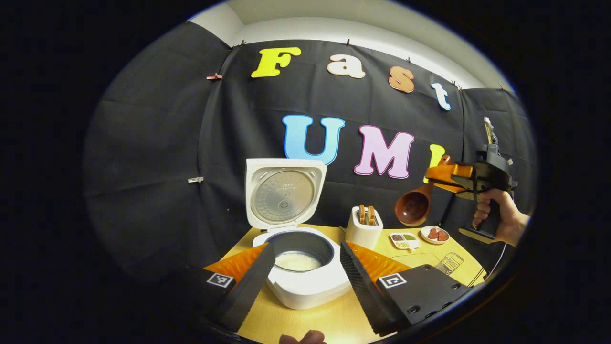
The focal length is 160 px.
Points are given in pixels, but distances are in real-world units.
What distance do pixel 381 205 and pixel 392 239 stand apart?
10.64 inches

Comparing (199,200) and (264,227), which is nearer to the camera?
(264,227)

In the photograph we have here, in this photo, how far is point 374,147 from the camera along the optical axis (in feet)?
2.597

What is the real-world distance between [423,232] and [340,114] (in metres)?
0.924

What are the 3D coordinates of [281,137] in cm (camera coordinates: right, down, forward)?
(-13.6, -23.5, 80.8)

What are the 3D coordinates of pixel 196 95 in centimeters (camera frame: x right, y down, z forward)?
(-65.7, -54.5, 62.0)

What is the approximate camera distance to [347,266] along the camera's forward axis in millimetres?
109

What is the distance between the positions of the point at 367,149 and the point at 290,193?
0.562 metres

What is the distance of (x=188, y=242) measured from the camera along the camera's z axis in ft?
2.182

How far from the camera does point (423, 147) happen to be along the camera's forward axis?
0.757 meters

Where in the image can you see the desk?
(310, 320)

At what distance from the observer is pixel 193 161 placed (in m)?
0.734

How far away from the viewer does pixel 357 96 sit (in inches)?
29.49

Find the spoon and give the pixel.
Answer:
(414, 206)

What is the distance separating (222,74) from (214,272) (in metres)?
1.179

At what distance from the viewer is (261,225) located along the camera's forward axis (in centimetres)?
45.8

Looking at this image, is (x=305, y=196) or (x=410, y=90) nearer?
(x=305, y=196)

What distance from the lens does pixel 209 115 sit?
2.458 feet
